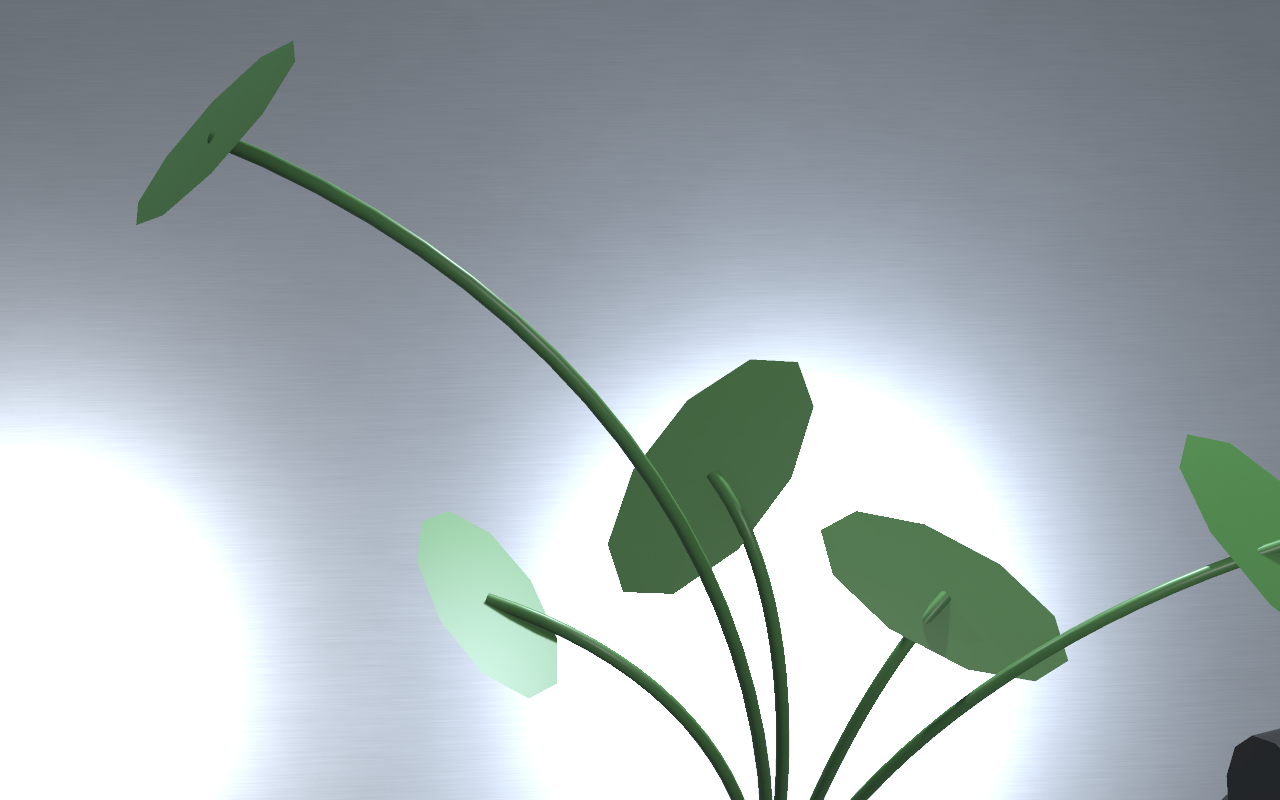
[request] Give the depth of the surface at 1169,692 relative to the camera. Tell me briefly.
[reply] The depth is 36.2 inches.
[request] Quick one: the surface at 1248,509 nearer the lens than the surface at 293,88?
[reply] yep
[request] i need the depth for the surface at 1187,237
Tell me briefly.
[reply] Depth: 42.6 inches.
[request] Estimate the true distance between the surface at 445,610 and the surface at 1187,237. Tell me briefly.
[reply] Roughly 24.1 inches in a straight line.
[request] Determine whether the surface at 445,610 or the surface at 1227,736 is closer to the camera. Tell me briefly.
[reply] The surface at 445,610, it seems.
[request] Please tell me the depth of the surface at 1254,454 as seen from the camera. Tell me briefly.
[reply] That's 39.4 inches.
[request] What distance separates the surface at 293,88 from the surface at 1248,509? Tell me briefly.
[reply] approx 24.9 inches
